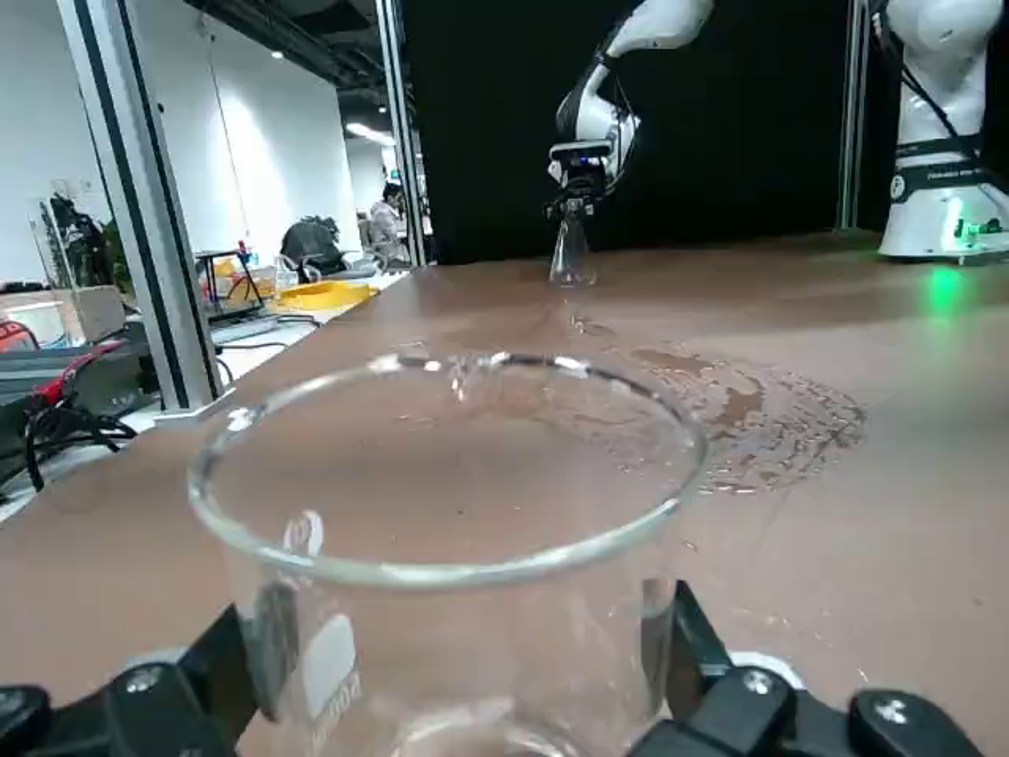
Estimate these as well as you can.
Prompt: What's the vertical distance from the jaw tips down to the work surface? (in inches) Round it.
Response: 3 in

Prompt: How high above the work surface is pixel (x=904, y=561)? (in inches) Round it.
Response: 0 in

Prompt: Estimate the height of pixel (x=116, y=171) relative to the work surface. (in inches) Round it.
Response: 9 in

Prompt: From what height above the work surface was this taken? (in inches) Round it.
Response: 6 in

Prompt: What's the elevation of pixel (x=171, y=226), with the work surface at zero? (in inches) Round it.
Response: 7 in

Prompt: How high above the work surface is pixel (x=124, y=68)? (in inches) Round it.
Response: 11 in

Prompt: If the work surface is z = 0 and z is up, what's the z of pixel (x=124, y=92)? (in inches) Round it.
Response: 11 in

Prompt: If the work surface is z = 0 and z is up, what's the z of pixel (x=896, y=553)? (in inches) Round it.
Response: 0 in

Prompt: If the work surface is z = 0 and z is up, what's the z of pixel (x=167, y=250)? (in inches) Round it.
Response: 6 in

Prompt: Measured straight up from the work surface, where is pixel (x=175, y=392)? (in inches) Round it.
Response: 1 in

